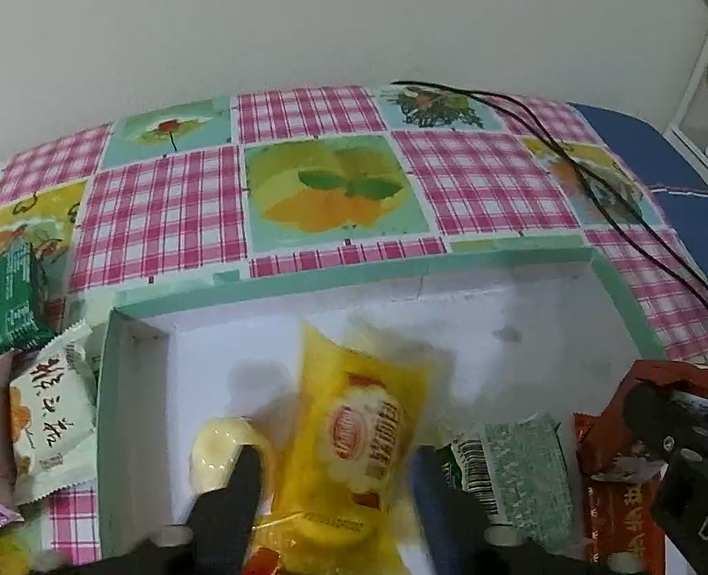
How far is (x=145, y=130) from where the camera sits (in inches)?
13.14

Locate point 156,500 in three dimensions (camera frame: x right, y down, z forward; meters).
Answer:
(-0.089, 0.094, 0.159)

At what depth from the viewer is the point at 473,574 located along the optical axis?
0.07m

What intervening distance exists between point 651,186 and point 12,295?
553 mm

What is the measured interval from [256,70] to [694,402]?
420mm

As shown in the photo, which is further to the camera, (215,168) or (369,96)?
(369,96)

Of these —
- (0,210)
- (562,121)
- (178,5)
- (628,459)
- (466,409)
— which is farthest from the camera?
(562,121)

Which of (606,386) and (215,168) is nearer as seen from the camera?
(606,386)

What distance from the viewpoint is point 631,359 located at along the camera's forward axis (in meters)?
0.22

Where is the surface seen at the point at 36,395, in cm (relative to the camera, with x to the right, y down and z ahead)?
(-16.2, 5.0, 16.7)

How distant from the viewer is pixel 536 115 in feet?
1.31

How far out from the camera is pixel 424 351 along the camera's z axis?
21.7cm

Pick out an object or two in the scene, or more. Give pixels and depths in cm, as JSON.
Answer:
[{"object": "yellow bread packet", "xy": [361, 448], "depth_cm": 13.6}, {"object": "green-white packet", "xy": [519, 482], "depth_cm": 15.2}, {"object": "pale round snack", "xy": [219, 451], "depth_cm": 14.3}]

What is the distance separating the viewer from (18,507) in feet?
0.48

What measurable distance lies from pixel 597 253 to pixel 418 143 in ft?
0.55

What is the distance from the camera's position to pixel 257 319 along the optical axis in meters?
0.22

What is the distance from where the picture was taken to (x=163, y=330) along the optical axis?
0.21 meters

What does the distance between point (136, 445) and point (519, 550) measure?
0.17 m
